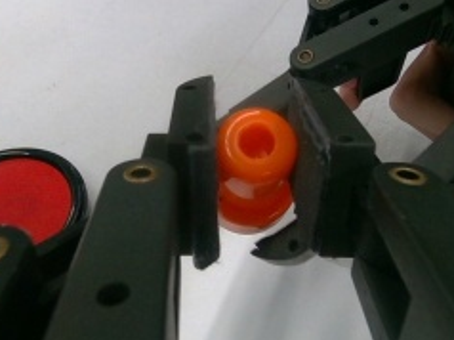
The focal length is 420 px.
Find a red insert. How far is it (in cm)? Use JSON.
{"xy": [16, 193], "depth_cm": 19.2}
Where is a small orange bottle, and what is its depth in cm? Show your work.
Position in the image: (258, 148)
Opposite edges: (257, 109), (257, 230)
Size in the image = 230 - 109 = 121 px
Physical size ≈ 3.2 cm
Depth = focal length * physical size / size in the image = 420 * 3.2 / 121 = 11.1 cm
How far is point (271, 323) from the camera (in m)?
0.18
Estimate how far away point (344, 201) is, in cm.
8.9
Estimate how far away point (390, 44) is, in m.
0.14
